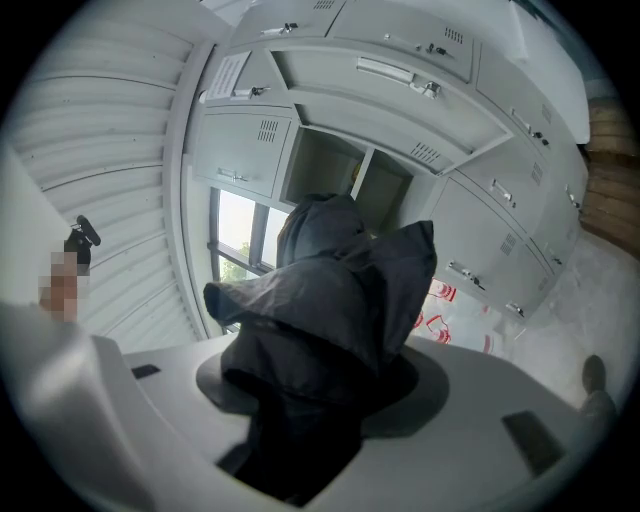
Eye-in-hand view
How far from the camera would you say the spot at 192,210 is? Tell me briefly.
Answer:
Roughly 4.1ft from the viewpoint.
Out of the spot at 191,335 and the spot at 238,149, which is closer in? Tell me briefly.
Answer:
The closer one is the spot at 238,149.
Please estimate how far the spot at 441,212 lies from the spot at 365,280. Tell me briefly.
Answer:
Approximately 1.4ft.
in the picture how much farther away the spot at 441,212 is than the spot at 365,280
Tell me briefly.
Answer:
0.8ft farther.
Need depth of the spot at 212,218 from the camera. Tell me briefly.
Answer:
Around 5.1ft.
